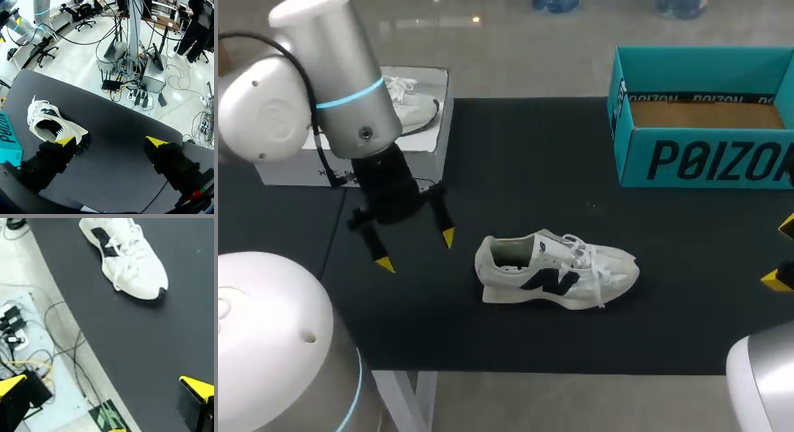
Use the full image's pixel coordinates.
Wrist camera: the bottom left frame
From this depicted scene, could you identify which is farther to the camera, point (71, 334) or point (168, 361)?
point (71, 334)

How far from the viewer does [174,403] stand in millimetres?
404

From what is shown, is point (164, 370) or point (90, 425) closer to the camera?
point (164, 370)

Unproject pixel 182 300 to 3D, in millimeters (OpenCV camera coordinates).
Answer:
(171, -54, 453)

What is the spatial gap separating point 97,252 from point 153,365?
291 millimetres

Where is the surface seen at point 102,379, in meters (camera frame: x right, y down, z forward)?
(-0.027, 0.308, 1.157)

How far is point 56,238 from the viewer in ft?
1.62

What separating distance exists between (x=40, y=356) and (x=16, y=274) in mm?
627

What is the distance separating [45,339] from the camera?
109.6 cm

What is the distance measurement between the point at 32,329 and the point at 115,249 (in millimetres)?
838

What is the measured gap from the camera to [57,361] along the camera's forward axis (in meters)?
1.07

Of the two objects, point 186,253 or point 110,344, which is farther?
point 186,253

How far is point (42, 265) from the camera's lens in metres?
1.32

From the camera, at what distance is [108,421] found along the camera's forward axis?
110.4cm

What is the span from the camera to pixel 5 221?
1422 mm

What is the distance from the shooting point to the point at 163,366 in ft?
1.38

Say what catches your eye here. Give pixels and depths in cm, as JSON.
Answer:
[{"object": "shoe", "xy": [122, 248], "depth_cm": 40.1}]

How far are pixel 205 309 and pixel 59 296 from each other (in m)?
0.98
